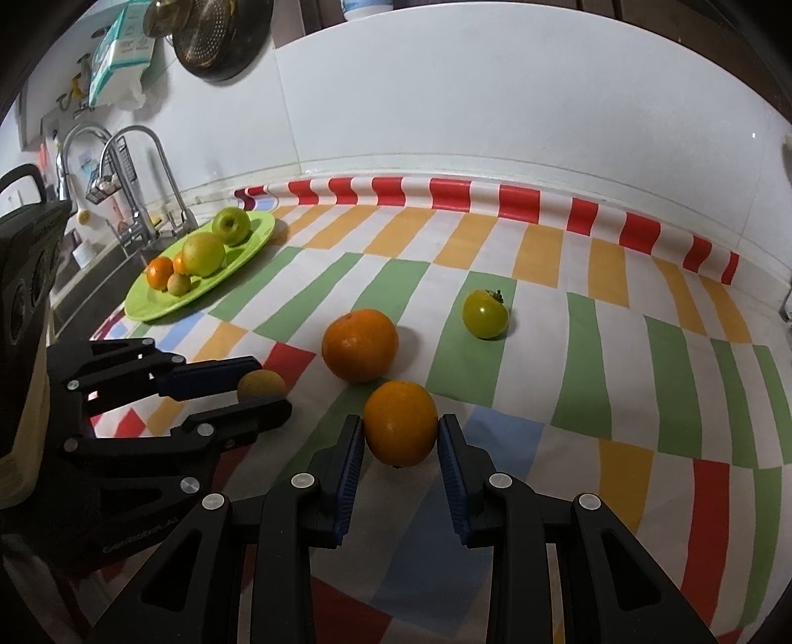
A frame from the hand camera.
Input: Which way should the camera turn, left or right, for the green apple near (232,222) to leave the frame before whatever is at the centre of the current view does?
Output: right
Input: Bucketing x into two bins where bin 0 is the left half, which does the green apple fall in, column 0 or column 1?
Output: column 0
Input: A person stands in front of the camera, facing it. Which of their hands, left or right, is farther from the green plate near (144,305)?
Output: left
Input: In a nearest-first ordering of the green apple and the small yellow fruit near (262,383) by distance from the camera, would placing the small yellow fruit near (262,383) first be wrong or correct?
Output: correct
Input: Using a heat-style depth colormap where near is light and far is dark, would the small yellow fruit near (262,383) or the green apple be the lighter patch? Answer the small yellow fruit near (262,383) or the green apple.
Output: the small yellow fruit
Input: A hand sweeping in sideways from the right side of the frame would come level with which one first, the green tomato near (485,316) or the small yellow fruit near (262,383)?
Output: the green tomato
